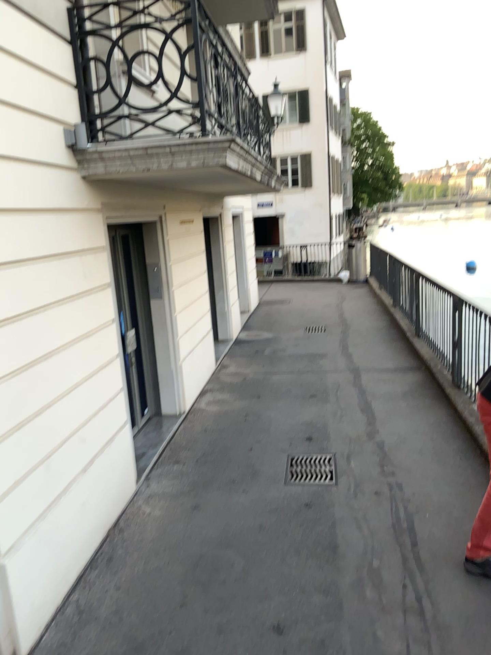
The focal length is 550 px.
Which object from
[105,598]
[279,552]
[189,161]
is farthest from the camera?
[189,161]

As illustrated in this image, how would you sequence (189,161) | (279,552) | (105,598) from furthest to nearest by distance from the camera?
(189,161) → (279,552) → (105,598)

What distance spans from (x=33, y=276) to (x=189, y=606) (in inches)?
79.3

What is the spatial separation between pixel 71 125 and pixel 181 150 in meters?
0.73

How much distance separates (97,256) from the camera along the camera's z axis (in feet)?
12.9

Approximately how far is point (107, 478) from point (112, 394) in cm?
61

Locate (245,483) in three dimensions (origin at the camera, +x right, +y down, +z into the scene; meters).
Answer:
(-0.01, 1.27, 4.37)

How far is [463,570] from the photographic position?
3.14 meters

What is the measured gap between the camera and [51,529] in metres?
3.06

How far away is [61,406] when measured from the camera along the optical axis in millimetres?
3275

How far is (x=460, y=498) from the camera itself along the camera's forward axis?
155 inches

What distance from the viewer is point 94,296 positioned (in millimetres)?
3857

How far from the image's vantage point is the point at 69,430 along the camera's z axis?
11.0 feet

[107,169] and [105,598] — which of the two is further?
[107,169]

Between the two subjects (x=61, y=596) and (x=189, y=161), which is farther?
(x=189, y=161)

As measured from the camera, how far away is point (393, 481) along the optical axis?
424 centimetres

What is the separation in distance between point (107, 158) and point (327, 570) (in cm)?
293

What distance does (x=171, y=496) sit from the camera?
423 centimetres

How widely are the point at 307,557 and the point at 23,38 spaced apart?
11.3ft

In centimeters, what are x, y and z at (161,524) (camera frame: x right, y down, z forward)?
(-60, 141, 386)

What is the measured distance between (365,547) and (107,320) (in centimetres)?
238

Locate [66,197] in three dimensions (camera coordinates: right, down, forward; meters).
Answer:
(-1.14, -0.81, 3.45)
